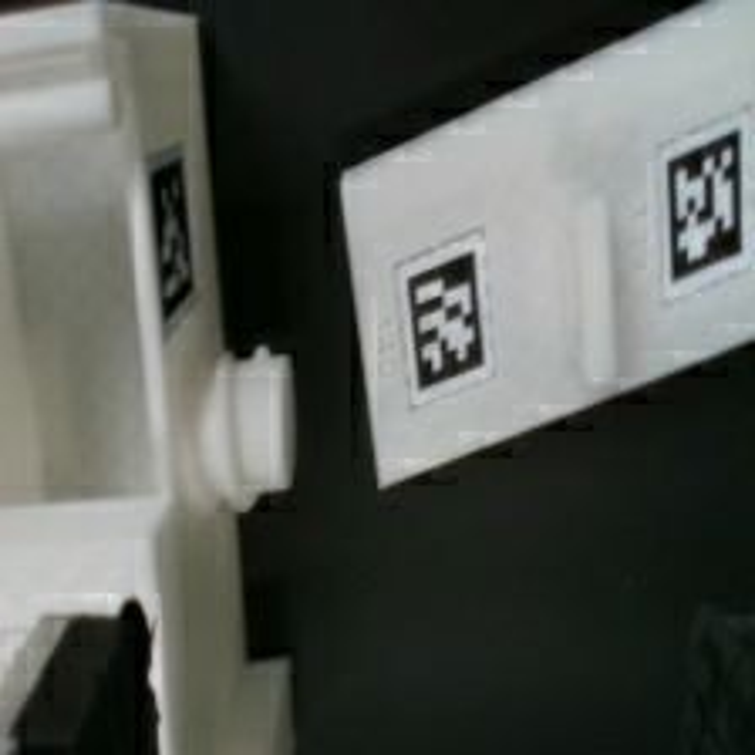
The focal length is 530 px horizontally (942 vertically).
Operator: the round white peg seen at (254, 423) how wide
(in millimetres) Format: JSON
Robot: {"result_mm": 22}
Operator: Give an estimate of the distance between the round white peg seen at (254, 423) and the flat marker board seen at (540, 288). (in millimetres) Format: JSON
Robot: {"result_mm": 83}
